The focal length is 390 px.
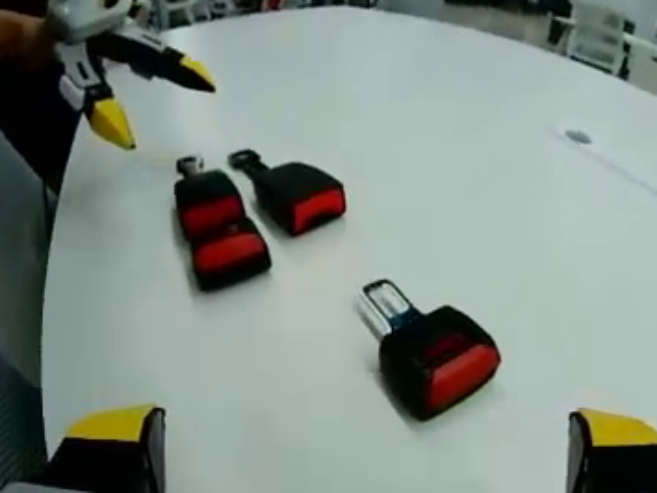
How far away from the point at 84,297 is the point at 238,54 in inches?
30.08

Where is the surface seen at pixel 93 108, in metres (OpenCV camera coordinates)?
(-0.199, -0.112, 0.274)

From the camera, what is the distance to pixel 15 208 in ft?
1.017

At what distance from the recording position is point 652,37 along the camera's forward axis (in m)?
3.022

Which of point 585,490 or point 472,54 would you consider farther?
point 472,54

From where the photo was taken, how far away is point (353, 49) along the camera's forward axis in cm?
82.8

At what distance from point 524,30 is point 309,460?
5.475 m

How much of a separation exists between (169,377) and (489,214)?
10.81 inches

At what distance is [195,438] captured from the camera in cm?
17.9

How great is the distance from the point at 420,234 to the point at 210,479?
0.226 metres

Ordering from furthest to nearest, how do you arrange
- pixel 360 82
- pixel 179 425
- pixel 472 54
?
pixel 472 54 → pixel 360 82 → pixel 179 425

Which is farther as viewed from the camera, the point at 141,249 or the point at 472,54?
the point at 472,54

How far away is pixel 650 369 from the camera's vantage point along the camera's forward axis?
0.598ft

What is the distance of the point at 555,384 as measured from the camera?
0.622 feet

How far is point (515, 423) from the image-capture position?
0.577 ft

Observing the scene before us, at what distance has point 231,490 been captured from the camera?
158 mm

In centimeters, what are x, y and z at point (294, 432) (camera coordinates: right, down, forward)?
(-1.8, 9.4, 18.3)

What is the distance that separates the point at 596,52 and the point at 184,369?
3.133 meters

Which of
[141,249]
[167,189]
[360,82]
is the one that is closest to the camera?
[141,249]

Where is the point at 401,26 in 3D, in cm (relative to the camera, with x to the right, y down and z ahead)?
(23.0, -70.9, 111.6)

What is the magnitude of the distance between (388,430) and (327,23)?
1.306m

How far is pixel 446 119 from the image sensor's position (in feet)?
1.578

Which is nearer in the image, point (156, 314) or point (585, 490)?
point (585, 490)
